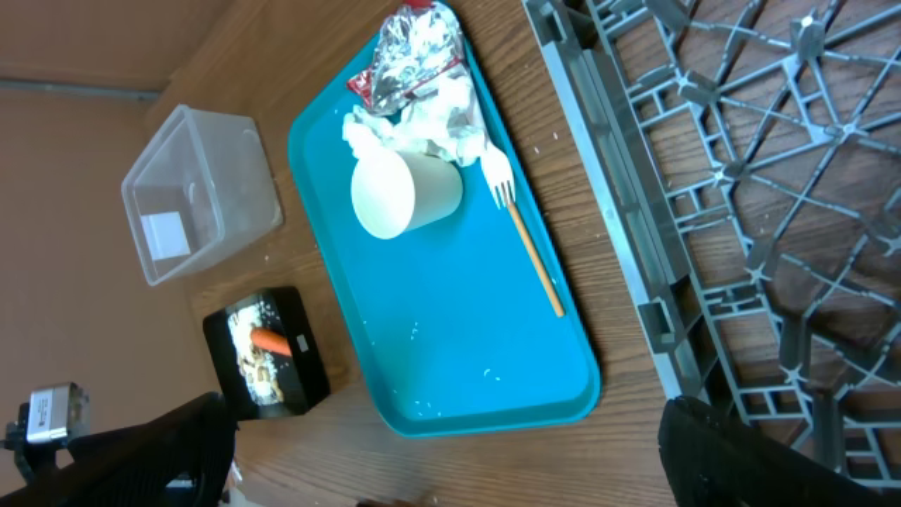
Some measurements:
**Which side of the grey rack at (655, 213) do I nudge, left or right, so it ends up farther from the middle of the image?
A: right
B: left**
B

**For the quickest grab of the grey rack at (655, 213), should the gripper parked at the right or left edge of the picture be used?
A: right
B: left**
A

